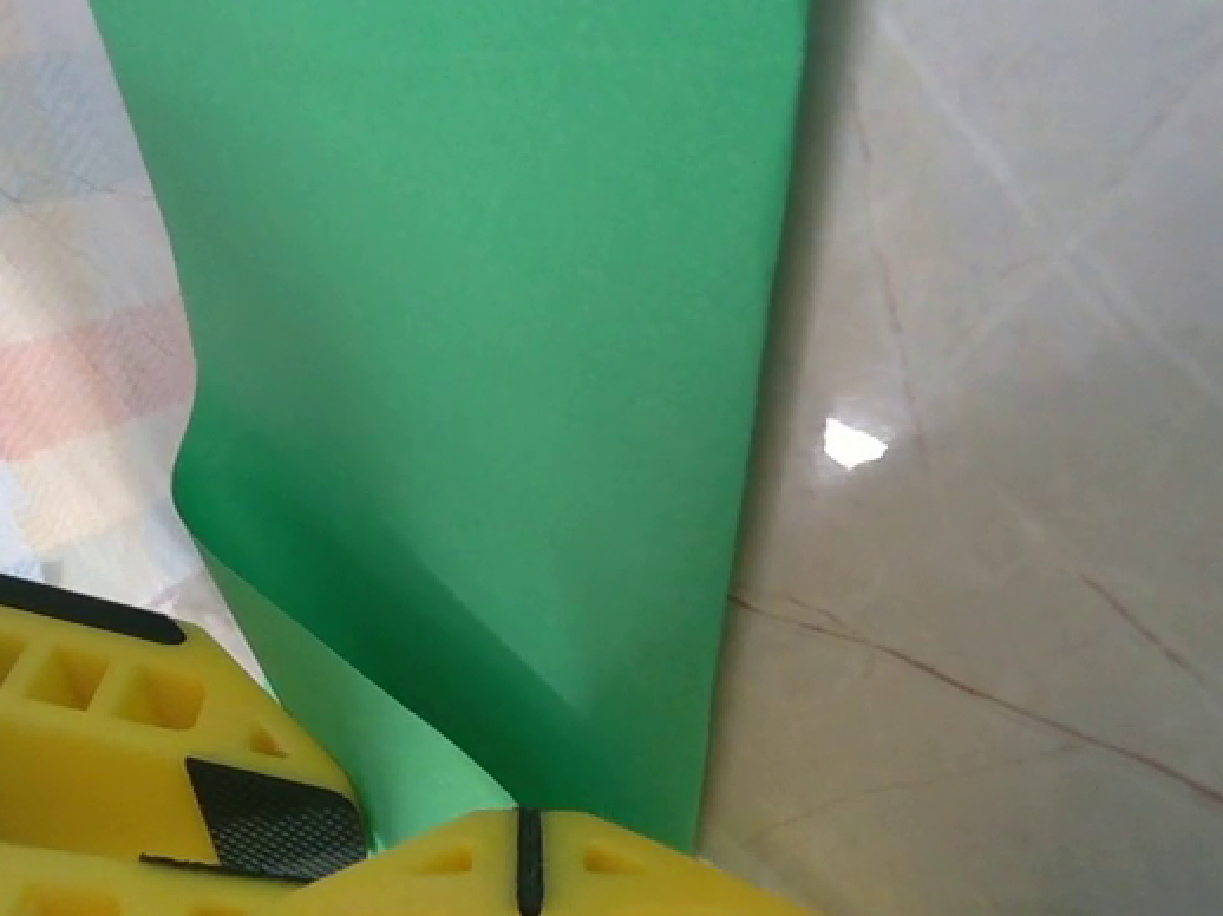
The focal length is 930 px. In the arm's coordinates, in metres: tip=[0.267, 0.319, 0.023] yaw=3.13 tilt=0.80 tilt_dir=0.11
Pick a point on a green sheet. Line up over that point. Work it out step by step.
Green sheet: pixel (468, 180)
Where the gripper would land: (607, 800)
Error right in the picture: about -0.017 m
Error up in the picture: about 0.062 m
Picture right, in the arm's axes = (cos(yaw), sin(yaw)) = (cos(3.13), sin(3.13)) = (-1.000, 0.012)
Picture up, in the arm's axes = (-sin(yaw), cos(yaw)) = (-0.012, -1.000)
Move = error right * picture right + error up * picture up = -0.017 * (-1.000, 0.012) + 0.062 * (-0.012, -1.000) = (0.016, -0.062) m
Target = tip + move = (0.267, 0.319) + (0.016, -0.062) = (0.283, 0.257) m
Length of the move = sqrt(0.016^2 + (-0.062)^2) = 0.064 m
Lined up to begin with (within 0.02 m)? 0.064 >= 0.02, so no
